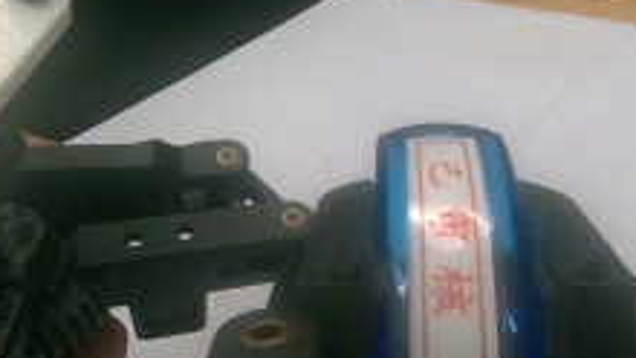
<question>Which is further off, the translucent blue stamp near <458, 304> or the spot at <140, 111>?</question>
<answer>The spot at <140, 111>, by depth.</answer>
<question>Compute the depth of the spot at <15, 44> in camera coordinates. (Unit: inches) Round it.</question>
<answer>Looks like 3in.</answer>
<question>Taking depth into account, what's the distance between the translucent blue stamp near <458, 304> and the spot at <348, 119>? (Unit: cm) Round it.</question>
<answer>Close to 32cm.</answer>
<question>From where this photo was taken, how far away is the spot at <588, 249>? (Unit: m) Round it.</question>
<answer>0.08m or so.</answer>
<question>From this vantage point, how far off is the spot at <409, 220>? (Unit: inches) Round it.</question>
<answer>Its depth is about 4in.</answer>
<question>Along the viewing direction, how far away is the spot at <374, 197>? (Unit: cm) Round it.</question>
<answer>The depth is 10cm.</answer>
